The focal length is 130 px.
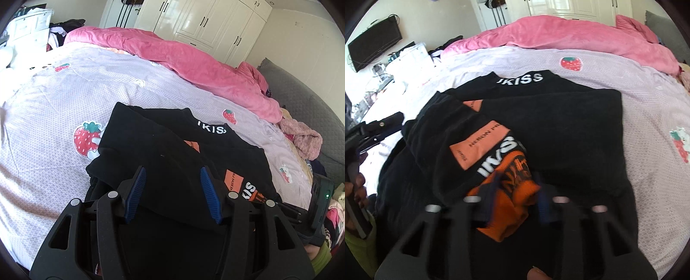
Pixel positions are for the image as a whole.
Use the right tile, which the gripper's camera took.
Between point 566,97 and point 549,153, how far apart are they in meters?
0.104

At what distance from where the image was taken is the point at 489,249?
8.9cm

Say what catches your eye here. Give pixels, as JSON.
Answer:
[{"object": "bed", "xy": [647, 107]}]

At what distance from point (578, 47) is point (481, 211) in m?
0.480

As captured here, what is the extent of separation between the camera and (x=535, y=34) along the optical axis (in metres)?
0.372

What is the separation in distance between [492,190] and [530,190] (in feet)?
0.101

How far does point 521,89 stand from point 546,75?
0.062 meters

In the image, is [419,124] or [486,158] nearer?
[486,158]

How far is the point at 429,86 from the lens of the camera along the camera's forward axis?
403 mm

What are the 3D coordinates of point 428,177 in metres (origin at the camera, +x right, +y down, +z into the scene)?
(-0.122, 0.049, 0.150)

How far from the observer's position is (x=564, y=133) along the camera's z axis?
14.9 centimetres

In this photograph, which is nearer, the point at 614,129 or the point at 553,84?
the point at 614,129

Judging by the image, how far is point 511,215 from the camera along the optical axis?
0.095 meters

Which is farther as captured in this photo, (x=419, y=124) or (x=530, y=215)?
(x=419, y=124)

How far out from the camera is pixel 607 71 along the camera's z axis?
0.228m

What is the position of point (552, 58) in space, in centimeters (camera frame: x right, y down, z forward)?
(10.1, -23.5, 31.0)

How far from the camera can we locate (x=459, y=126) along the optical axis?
180mm

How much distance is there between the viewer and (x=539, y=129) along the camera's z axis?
16.0 centimetres
